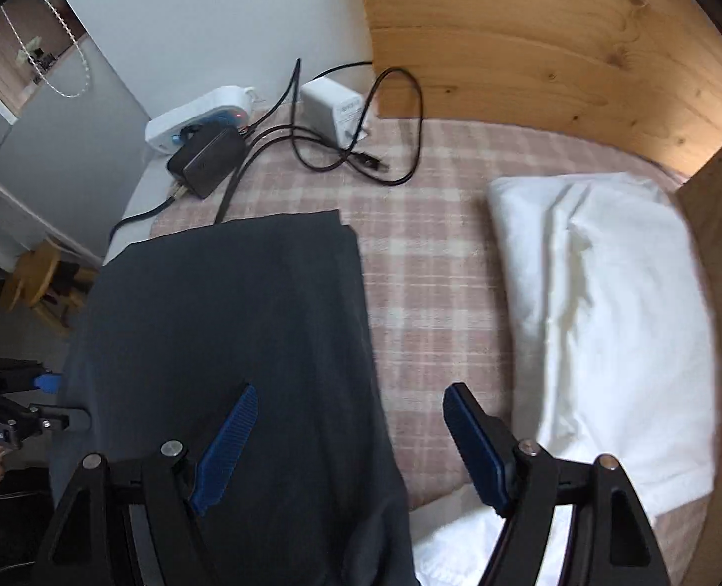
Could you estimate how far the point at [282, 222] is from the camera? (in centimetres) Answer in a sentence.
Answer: The point at [282, 222] is at a depth of 21.3 cm.
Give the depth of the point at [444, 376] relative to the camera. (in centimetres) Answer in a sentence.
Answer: The point at [444, 376] lies at roughly 17.3 cm from the camera.
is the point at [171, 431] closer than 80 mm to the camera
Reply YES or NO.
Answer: NO
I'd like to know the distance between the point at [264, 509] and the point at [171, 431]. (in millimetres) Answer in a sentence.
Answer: The straight-line distance between the point at [264, 509] and the point at [171, 431] is 80 mm.
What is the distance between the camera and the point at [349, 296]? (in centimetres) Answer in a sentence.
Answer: The estimated depth of the point at [349, 296] from the camera is 18.9 cm.
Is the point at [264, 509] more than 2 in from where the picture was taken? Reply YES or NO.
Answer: YES
